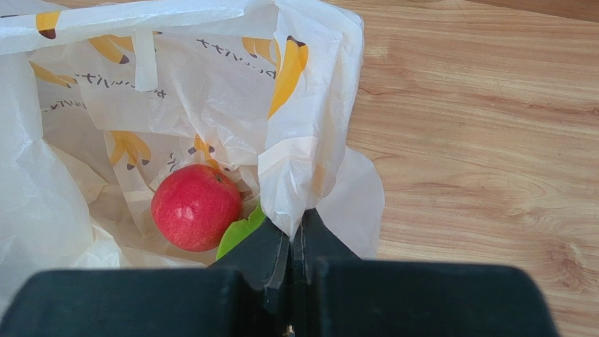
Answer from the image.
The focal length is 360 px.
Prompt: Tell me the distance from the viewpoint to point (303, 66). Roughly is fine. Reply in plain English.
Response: As far as I can tell, point (303, 66) is 13 cm from the camera.

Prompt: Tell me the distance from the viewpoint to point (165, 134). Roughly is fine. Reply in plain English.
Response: As far as I can tell, point (165, 134) is 34 cm from the camera.

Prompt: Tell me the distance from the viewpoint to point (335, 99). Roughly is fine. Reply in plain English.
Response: As far as I can tell, point (335, 99) is 13 cm from the camera.

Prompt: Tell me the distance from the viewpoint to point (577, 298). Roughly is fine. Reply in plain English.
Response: As far as I can tell, point (577, 298) is 31 cm from the camera.

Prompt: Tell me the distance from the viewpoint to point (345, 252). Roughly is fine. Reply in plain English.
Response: As far as I can tell, point (345, 252) is 9 cm from the camera.

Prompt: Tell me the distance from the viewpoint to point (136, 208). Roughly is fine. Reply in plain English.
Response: As far as I can tell, point (136, 208) is 37 cm from the camera.

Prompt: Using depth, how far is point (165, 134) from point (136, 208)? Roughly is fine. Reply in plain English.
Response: The distance of point (165, 134) from point (136, 208) is about 9 cm.

